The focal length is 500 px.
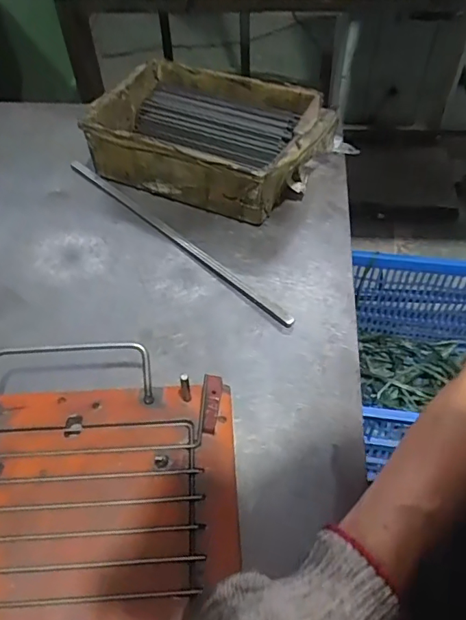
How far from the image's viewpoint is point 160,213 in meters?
0.572

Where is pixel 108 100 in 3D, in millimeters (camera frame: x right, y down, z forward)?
(-151, -254, 605)

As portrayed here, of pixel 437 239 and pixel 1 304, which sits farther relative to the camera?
pixel 437 239

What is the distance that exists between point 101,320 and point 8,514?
19.1 cm

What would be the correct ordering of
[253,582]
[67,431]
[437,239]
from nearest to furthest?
[253,582], [67,431], [437,239]

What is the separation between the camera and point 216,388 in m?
0.396

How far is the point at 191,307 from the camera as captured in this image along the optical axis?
487 mm

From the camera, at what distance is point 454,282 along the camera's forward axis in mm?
1105

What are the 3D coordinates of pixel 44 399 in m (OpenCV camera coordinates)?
(-0.155, 0.074, 0.411)

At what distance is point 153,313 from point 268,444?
0.173m

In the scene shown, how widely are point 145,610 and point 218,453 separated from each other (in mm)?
114

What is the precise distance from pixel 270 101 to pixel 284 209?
0.144 m

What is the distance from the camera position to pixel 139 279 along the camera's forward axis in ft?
1.699

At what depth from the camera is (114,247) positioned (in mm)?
543

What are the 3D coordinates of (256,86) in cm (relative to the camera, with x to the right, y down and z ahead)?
(2.9, -27.7, 61.7)

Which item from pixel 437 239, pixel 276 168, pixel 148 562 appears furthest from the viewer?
pixel 437 239

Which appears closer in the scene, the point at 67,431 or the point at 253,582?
the point at 253,582

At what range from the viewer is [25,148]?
0.667 metres

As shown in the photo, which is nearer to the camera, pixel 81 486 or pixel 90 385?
pixel 81 486

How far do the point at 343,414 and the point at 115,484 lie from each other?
0.193m

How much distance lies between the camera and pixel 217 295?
0.497 m

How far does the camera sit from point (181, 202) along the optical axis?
22.91 inches

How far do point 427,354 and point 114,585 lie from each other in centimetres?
107.8
